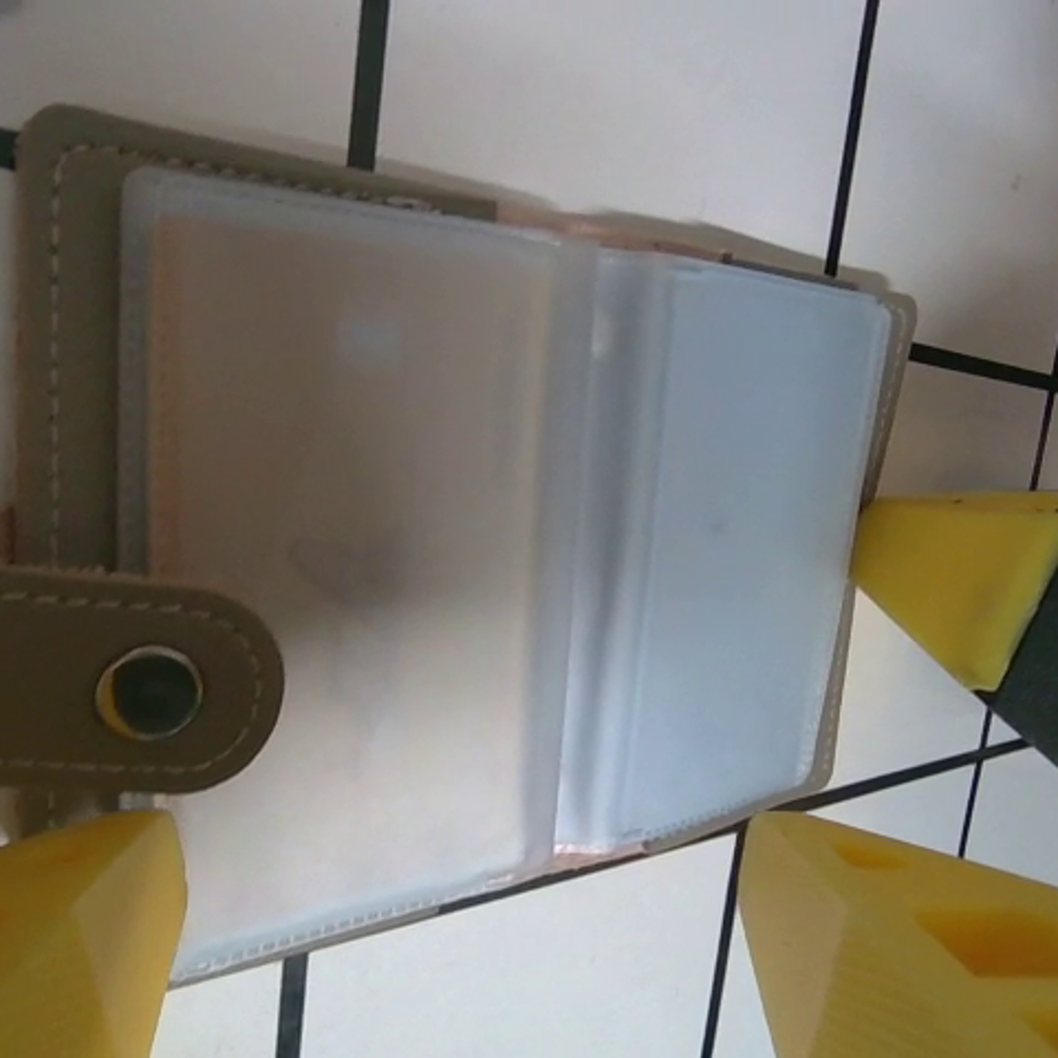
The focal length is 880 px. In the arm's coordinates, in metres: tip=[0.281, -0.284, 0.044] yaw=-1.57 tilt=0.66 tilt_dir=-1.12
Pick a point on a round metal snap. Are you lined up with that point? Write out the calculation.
Round metal snap: pixel (148, 688)
Going straight down, the gripper lands at: (347, 763)
Error right in the image ≈ -0.029 m
Error up in the image ≈ 0.022 m
Image right, in the arm's axes = (cos(yaw), sin(yaw)) = (cos(-1.57), sin(-1.57)) = (0.001, -1.000)
Image up, in the arm's axes = (-sin(yaw), cos(yaw)) = (1.000, 0.001)
Move = error right × image right + error up × image up = -0.029 × (0.001, -1.000) + 0.022 × (1.000, 0.001) = (0.022, 0.029) m
Goal = tip + move = (0.281, -0.284) + (0.022, 0.029) = (0.303, -0.255) m
Length of the move = √(0.022² + 0.029²) = 0.036 m
Lined up (within 0.02 m)? 0.036 ≥ 0.02, so no
